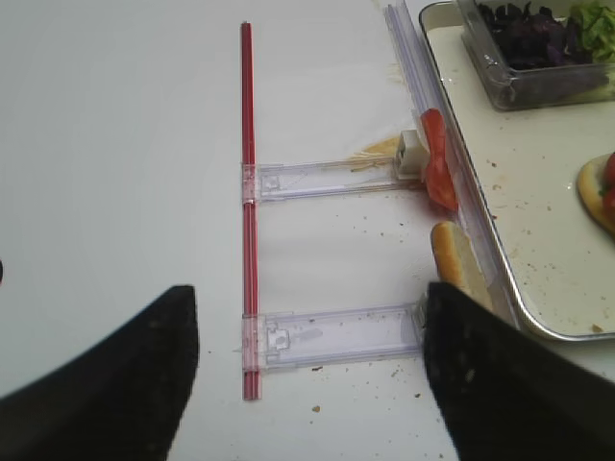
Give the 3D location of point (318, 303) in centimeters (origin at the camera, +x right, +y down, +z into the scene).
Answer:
(0.7, 7.0, 34.6)

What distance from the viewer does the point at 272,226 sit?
0.384 m

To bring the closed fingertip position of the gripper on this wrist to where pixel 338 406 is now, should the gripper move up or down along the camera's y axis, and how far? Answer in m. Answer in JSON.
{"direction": "down", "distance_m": 0.101}

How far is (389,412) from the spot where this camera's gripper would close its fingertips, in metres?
0.216

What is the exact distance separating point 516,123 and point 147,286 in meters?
0.349

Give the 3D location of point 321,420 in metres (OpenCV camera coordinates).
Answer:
(0.008, 0.136, 0.303)

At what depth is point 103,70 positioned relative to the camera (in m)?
0.499

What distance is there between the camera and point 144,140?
44.1cm

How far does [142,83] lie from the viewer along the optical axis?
486 millimetres

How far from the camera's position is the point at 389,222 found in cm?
38.2

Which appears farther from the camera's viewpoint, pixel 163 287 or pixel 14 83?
pixel 14 83

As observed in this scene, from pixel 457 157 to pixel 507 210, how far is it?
60 millimetres

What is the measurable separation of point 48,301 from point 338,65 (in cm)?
34.0

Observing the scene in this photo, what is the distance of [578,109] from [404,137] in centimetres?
18.9

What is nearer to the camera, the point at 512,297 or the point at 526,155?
the point at 512,297

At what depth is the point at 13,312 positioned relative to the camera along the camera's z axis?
1.153 feet

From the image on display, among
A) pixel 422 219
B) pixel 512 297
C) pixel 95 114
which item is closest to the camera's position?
pixel 512 297

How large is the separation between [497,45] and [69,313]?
0.427 m

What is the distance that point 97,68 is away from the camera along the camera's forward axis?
50.1 centimetres

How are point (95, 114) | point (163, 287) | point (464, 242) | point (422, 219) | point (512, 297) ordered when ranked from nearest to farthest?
point (464, 242), point (512, 297), point (163, 287), point (422, 219), point (95, 114)

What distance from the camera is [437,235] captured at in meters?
0.287

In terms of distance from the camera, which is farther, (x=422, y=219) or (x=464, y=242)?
(x=422, y=219)

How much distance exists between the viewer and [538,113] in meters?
0.439

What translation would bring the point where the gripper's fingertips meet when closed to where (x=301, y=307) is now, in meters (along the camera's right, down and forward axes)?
(-0.006, 0.045, 0.224)

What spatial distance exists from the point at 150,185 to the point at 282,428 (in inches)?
9.02

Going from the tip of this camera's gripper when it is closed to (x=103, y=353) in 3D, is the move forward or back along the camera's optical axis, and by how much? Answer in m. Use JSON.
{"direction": "back", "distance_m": 0.038}

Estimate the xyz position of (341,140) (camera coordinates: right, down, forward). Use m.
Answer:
(0.030, -0.062, 0.433)
